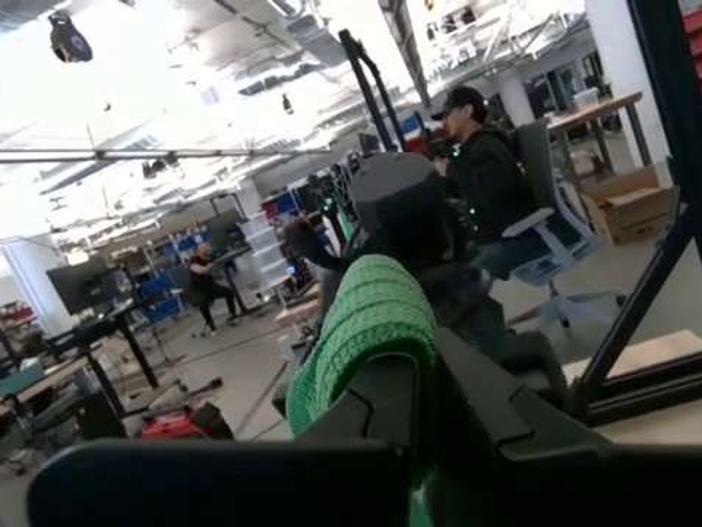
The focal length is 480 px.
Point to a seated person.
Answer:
(487,170)

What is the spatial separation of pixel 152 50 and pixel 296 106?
5.304 feet

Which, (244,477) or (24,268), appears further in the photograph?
(24,268)

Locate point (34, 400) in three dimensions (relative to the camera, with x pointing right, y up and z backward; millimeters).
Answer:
(-2136, -926, -3296)

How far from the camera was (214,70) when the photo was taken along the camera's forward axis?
4.902 meters

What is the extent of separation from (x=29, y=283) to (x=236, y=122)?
2596 mm

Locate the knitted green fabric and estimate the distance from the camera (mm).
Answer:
[364,340], 88 mm

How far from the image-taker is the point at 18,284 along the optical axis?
184.96 inches

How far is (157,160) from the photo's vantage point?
530.4cm

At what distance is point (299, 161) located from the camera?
5506 millimetres

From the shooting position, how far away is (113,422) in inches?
143.69

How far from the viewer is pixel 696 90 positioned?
47.3 cm

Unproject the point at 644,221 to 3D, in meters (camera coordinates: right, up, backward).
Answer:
(2.112, 0.301, -3.271)

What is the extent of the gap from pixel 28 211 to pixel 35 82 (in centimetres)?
165.4

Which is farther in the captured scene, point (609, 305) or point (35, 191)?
point (35, 191)

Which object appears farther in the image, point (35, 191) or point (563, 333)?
point (35, 191)

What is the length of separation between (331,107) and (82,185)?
109.35 inches

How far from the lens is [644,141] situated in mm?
3942

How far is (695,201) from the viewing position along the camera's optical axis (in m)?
0.502
